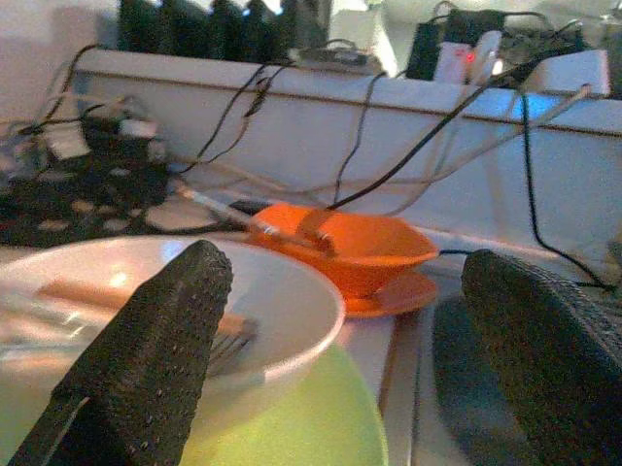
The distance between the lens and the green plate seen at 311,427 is 19 centimetres.
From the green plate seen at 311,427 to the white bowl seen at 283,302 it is 7 centimetres.
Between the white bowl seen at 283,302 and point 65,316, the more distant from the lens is the white bowl seen at 283,302.
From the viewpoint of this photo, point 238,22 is 64 centimetres away.
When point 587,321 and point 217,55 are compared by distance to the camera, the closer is point 587,321.
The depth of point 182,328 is 7 centimetres.
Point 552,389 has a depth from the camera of 7 centimetres.
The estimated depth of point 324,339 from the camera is 15 centimetres.
